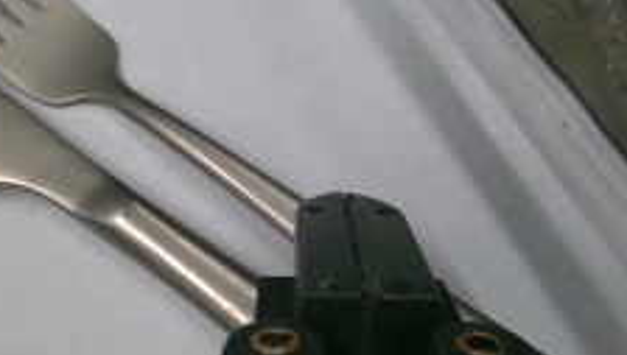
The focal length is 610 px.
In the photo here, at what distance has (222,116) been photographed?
13.1 cm

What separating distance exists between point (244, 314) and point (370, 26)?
72mm

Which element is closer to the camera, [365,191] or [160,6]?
[365,191]

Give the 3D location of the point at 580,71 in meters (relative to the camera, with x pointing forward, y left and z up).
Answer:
(0.125, -0.053, 0.021)

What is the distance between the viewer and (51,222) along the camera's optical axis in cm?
12.1

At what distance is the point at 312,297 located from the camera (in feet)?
0.238

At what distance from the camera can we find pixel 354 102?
0.434 ft

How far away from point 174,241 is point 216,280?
0.47 inches

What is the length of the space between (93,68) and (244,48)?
3.4 centimetres

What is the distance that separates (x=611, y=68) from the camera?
117 millimetres

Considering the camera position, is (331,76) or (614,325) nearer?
(614,325)

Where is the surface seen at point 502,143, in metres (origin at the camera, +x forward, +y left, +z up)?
(0.128, -0.039, 0.007)

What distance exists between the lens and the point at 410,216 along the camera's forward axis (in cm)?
12.1

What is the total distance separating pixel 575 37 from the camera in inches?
4.82

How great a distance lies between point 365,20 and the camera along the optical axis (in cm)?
14.2

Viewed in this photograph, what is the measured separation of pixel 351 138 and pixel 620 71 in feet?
0.169

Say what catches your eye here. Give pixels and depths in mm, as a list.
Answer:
- metal fork [46,37]: 139 mm
